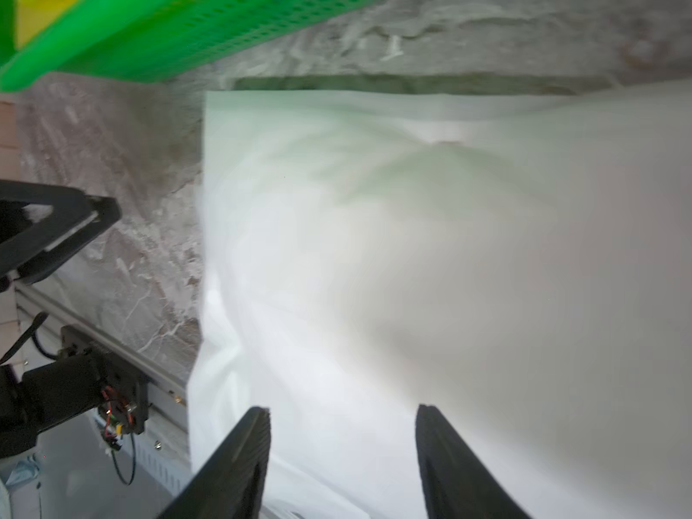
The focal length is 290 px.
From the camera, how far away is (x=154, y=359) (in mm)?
328

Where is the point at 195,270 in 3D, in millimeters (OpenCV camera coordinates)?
(-140, 9, 272)

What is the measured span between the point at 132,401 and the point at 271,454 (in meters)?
0.229

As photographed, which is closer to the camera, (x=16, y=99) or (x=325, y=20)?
(x=325, y=20)

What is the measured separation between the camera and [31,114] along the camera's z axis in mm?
429

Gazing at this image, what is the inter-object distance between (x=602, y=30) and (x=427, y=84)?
0.071 meters

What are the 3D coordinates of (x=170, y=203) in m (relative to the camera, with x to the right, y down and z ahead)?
(-0.168, -0.050, 0.280)

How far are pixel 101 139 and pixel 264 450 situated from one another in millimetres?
396

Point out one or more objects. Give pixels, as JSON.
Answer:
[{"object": "white raincoat", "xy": [441, 247]}]

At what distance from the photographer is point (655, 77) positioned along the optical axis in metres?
0.111

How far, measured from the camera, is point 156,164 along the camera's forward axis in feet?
0.934

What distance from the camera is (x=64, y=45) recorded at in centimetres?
15.8

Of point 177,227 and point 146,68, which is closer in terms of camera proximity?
point 146,68

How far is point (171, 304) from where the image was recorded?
0.298 metres

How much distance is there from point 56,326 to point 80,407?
0.215m

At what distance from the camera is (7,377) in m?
0.280

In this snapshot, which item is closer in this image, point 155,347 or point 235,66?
point 235,66

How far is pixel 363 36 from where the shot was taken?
0.166 metres
